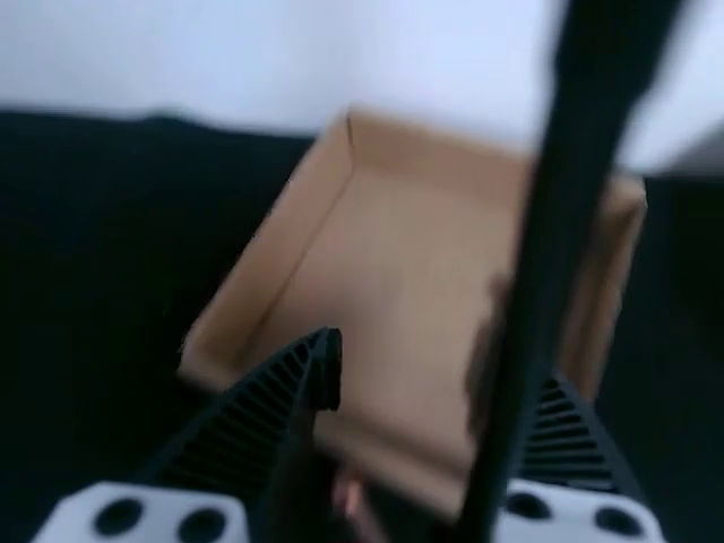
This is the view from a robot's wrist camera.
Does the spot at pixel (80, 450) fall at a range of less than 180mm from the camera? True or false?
False
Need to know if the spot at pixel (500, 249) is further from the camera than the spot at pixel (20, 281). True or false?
False
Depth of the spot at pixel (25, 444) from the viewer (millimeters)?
242mm
